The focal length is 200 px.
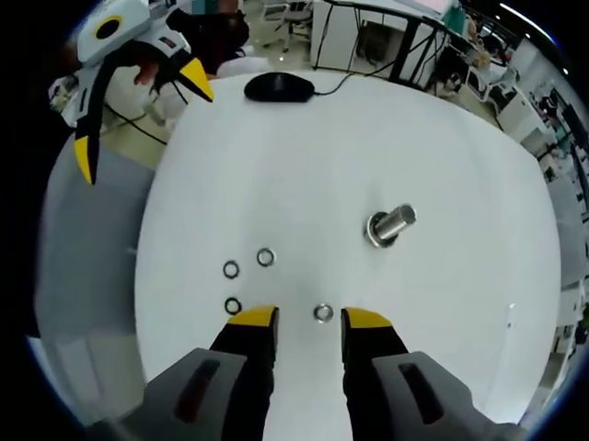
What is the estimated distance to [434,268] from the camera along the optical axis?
0.185 m

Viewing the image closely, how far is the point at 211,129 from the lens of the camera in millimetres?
238

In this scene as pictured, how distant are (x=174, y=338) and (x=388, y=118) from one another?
0.417 m

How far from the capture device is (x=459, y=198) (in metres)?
0.213

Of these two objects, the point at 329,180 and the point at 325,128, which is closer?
the point at 329,180

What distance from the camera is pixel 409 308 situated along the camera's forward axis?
0.174m

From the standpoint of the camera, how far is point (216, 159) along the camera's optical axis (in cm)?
22.2

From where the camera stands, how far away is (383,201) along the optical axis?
8.18 inches

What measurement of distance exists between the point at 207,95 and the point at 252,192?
0.379 ft

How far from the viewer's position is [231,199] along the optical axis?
206 mm

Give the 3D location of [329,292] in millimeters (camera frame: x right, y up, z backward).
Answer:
(27, -66, -180)

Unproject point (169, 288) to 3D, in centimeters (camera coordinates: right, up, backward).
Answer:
(-14.9, -7.3, -17.6)

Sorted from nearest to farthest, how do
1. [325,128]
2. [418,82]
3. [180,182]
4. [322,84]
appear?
[180,182] < [325,128] < [322,84] < [418,82]

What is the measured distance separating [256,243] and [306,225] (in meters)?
0.054

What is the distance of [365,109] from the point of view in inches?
9.91

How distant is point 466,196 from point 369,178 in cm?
16.8

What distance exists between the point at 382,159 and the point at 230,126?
211 millimetres

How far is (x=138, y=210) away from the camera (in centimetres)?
20.3

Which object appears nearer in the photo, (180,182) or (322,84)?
(180,182)

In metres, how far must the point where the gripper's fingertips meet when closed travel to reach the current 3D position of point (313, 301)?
0.054

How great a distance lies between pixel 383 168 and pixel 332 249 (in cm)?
12.1

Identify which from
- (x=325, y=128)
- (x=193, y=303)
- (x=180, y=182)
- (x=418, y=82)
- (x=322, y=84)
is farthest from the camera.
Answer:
(x=418, y=82)

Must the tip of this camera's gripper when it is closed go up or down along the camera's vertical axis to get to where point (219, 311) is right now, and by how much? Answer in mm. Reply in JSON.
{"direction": "down", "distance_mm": 27}

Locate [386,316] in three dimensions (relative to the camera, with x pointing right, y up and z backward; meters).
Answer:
(0.087, -0.095, -0.172)

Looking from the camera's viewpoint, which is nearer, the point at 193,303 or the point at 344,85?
the point at 193,303

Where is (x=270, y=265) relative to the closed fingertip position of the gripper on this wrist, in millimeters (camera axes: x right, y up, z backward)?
(-35, 22, -61)

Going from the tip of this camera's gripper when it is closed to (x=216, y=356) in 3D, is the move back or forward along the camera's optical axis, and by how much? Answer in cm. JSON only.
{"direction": "back", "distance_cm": 7.4}
